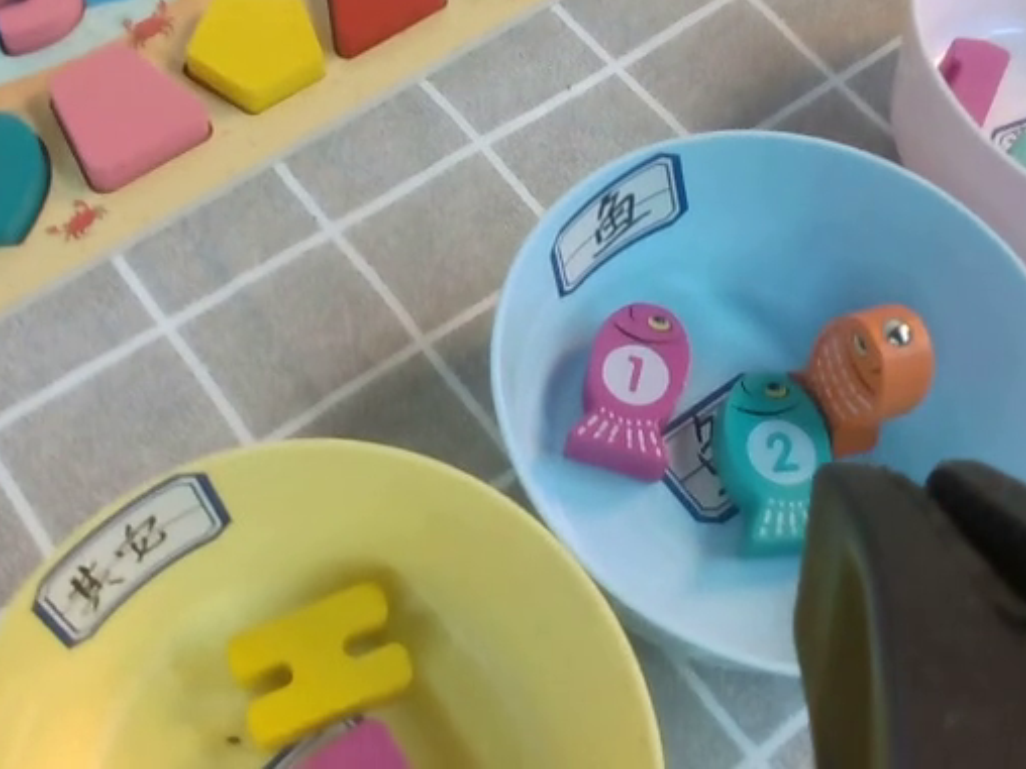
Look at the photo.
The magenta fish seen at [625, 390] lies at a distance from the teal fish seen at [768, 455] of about three centimetres.
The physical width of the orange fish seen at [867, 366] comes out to three centimetres.
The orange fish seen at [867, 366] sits twenty-six centimetres from the camera.
